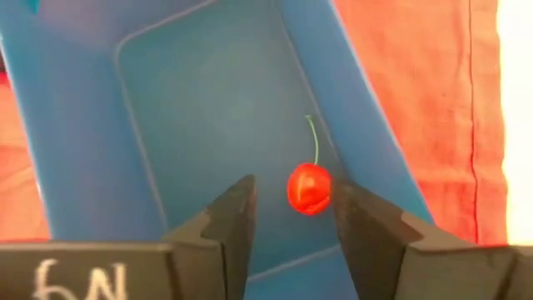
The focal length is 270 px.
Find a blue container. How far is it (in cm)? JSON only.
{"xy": [171, 87], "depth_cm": 17.2}
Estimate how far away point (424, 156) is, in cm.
15.2
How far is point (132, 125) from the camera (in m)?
0.171
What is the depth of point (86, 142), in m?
0.128
